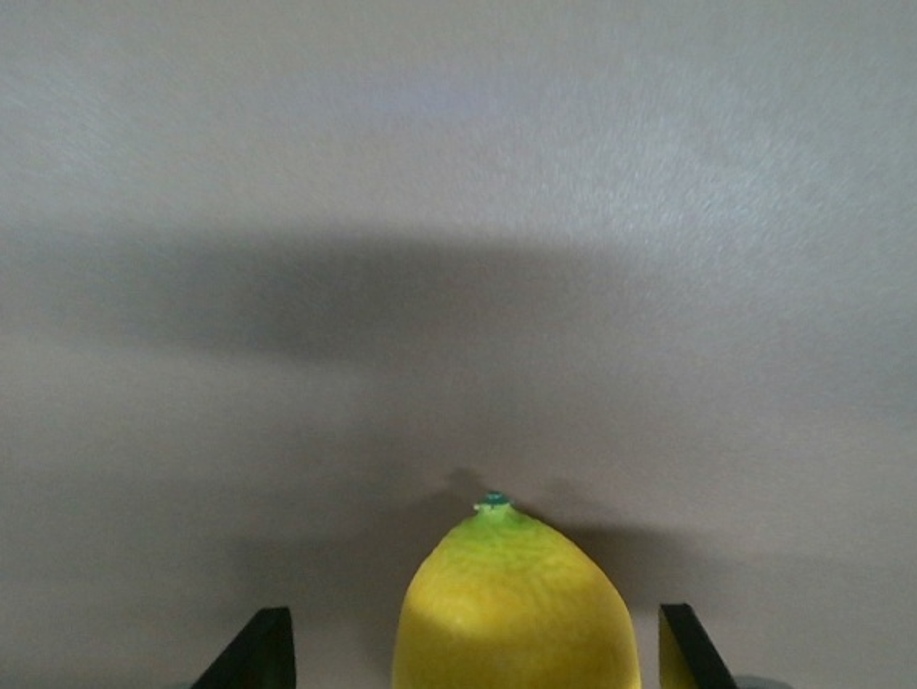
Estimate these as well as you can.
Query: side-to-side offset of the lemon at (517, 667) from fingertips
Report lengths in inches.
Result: right: 0.4 inches
